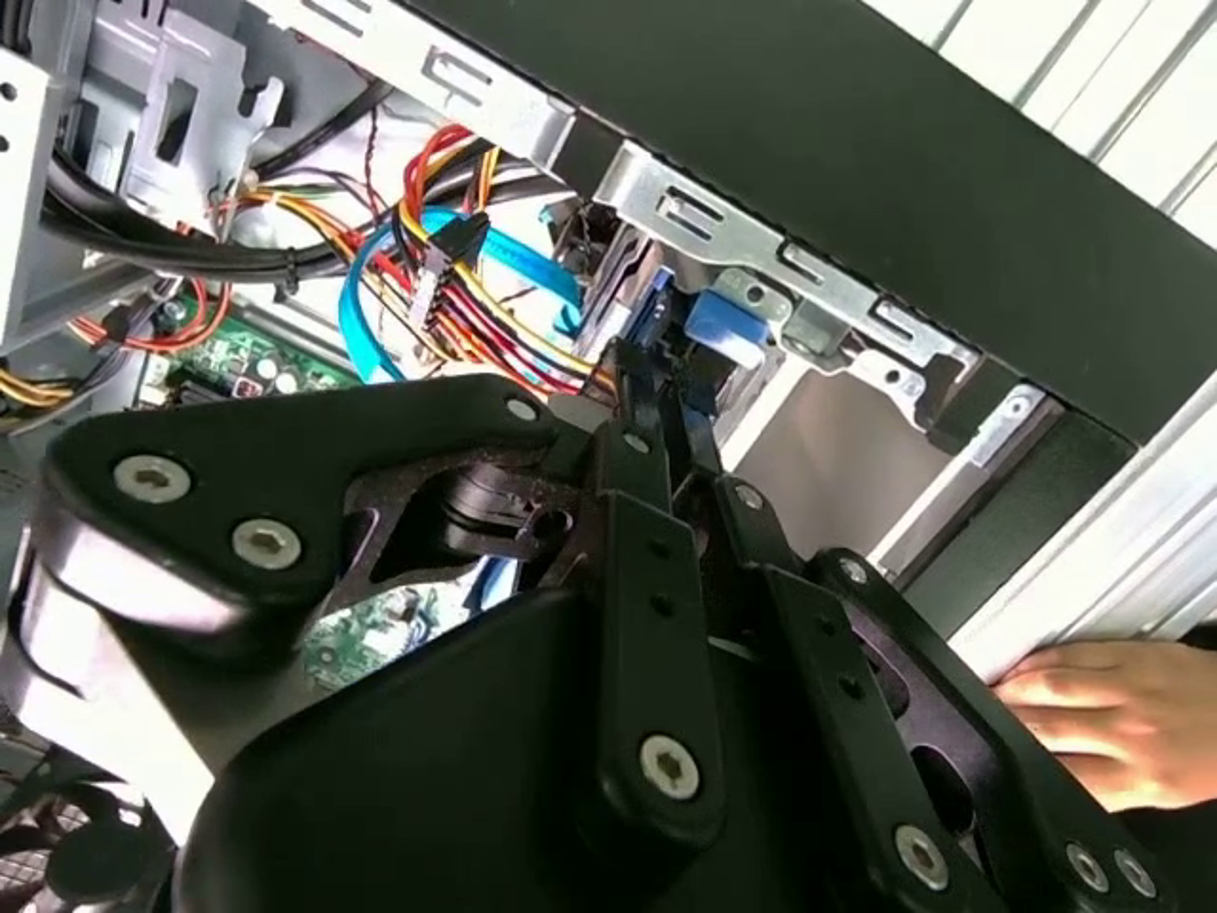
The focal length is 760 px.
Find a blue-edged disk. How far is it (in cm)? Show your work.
Pixel: (721, 324)
Edges: (691, 308), (764, 348)
Size in pixels = sqrt((764 - 691)**2 + (348 - 308)**2) = 83 px
Actual size ~ 1.7 cm
Depth = focal length * actual size / size in pixels = 760 * 1.7 / 83 = 15.6 cm
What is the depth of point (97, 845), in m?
0.324
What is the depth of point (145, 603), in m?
0.066
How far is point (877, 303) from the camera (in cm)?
14.4
